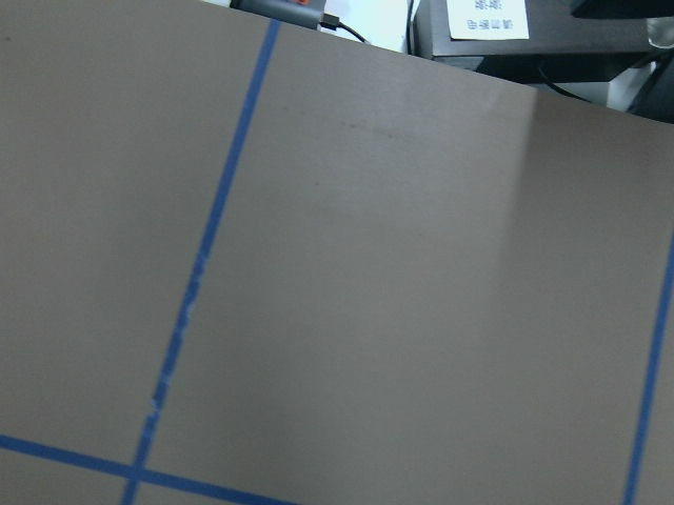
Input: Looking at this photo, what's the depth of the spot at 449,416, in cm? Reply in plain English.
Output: In camera coordinates, the spot at 449,416 has a depth of 40.6 centimetres.
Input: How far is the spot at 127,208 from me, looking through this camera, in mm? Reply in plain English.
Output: From the viewpoint of this photo, the spot at 127,208 is 407 millimetres away.
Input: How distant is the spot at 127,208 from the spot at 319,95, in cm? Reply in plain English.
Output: The spot at 319,95 and the spot at 127,208 are 19.1 centimetres apart.
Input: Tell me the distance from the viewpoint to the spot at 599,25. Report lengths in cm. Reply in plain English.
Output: The depth of the spot at 599,25 is 49.2 centimetres.
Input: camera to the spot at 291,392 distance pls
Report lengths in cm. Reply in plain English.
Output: The distance from the camera to the spot at 291,392 is 39.9 centimetres.
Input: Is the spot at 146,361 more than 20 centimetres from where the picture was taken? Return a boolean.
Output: true
